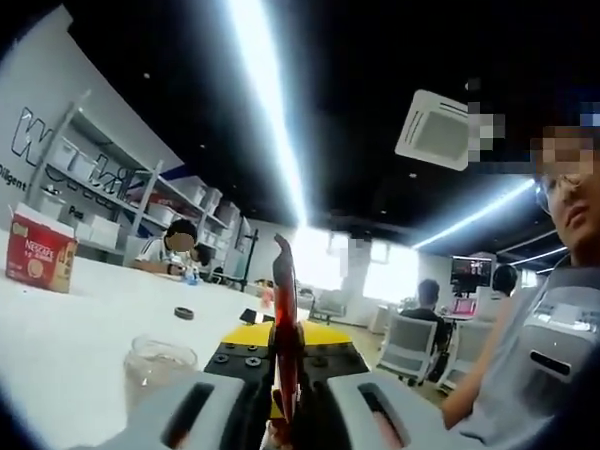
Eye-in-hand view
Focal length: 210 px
Work out how far the red coffee pouch near (x=286, y=323) is from the spot at (x=328, y=141).
Answer:
8.9 ft
Estimate how far the spot at (x=316, y=158) lies from the spot at (x=366, y=246) in the physical scene.
Answer:
11.1 ft
How much is the distance from the spot at (x=371, y=215) to the spot at (x=305, y=209)?
Answer:
4.9 ft
From the camera's viewpoint, is the spot at (x=142, y=185) closer in than the red coffee pouch near (x=286, y=323)?
Answer:
no
